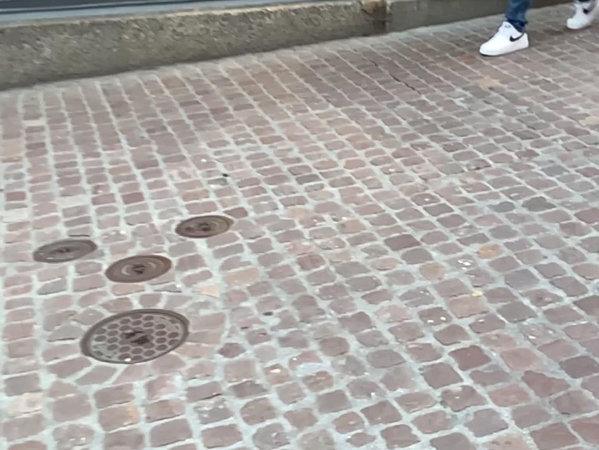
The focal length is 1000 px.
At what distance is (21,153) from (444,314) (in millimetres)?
2313

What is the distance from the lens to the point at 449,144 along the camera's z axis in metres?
4.03

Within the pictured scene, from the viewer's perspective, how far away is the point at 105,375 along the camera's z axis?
265 centimetres

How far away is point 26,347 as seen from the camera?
111 inches

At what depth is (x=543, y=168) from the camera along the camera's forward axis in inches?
146

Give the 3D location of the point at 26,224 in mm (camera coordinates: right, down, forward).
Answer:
(-974, -4, 3650)

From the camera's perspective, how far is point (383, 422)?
7.68 feet

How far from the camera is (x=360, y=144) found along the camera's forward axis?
4131 millimetres

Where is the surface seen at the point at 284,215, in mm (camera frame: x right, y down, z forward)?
(-50, -35, 3535)

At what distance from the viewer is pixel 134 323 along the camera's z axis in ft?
9.52

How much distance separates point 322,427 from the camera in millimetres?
2350

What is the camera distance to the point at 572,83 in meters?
4.61

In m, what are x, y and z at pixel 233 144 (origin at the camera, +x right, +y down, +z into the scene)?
(-0.28, -0.34, 4.27)
